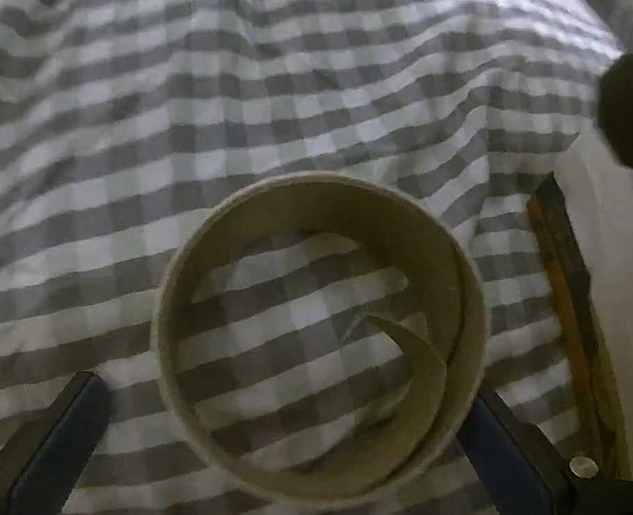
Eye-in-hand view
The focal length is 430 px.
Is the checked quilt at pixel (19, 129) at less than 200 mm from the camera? yes
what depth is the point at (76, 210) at The camera is 10.5 cm from the point at (76, 210).
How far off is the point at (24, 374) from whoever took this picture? Depth: 9.1 cm.
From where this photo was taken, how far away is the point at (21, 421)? About 8.9 cm from the camera.
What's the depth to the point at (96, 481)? Estimated at 8.9 cm.
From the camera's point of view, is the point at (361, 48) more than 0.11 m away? yes
